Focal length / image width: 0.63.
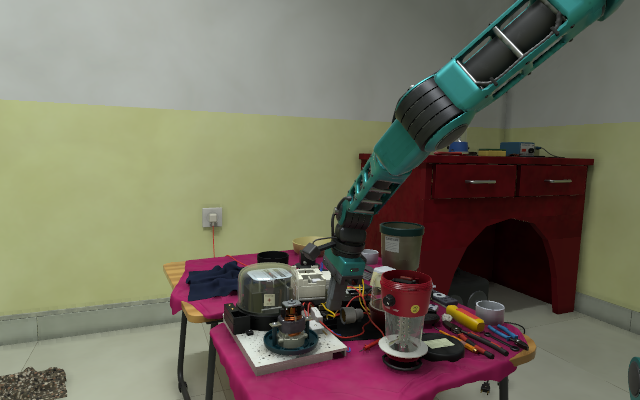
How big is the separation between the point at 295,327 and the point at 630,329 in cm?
175.4

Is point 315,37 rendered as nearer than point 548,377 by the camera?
No

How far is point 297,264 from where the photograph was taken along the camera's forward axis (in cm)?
129.3

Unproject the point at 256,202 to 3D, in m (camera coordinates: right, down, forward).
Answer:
(-0.286, 0.011, 1.841)

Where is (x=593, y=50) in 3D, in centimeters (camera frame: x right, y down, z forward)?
(126.5, -69.2, 188.9)

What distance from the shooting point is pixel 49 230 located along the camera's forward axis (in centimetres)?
154.1

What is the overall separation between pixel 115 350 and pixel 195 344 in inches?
11.11

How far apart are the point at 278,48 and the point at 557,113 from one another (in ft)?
4.677

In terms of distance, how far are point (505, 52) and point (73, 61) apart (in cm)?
155.2

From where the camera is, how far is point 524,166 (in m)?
1.716

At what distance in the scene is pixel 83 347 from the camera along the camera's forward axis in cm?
151.8

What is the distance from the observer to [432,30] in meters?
2.097

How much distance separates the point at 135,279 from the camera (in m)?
1.680

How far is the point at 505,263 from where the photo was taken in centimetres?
232.9

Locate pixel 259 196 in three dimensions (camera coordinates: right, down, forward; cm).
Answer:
(-27.3, -1.6, 184.3)

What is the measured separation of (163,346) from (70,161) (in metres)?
0.781

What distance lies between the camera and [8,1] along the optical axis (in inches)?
55.65

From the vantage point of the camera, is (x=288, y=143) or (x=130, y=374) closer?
(x=130, y=374)

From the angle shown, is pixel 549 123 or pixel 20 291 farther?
pixel 549 123

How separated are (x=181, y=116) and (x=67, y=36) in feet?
1.553

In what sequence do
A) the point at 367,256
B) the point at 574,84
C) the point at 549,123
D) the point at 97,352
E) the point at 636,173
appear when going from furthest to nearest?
1. the point at 549,123
2. the point at 574,84
3. the point at 636,173
4. the point at 97,352
5. the point at 367,256

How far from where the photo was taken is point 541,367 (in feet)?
4.756

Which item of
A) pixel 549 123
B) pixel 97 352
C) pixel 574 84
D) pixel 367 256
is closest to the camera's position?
pixel 367 256
